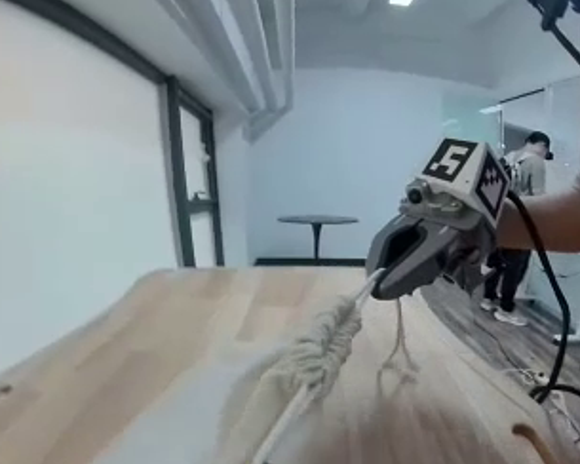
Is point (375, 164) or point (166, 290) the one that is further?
point (375, 164)

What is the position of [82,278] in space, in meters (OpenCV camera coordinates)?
(-0.766, 0.130, 0.903)

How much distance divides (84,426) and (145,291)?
0.47 meters

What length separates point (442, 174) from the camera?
30.6cm

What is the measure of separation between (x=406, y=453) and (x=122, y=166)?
148.1 centimetres

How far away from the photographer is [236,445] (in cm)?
20.0

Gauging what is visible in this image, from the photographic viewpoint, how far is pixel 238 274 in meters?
0.78

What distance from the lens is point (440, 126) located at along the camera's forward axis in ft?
10.86

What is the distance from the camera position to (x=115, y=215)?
1.17 metres

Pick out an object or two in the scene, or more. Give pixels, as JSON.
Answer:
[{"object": "cord", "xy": [314, 367]}]

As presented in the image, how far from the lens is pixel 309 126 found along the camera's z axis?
11.118ft

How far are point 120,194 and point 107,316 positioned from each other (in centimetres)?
89.9

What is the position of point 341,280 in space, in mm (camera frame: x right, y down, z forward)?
(131, 118, 724)

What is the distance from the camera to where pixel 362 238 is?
3.38 metres

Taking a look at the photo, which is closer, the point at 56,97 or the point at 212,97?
the point at 56,97

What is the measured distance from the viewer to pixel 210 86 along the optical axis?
204.8cm

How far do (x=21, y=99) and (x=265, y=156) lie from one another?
2815 millimetres

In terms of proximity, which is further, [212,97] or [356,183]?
[356,183]
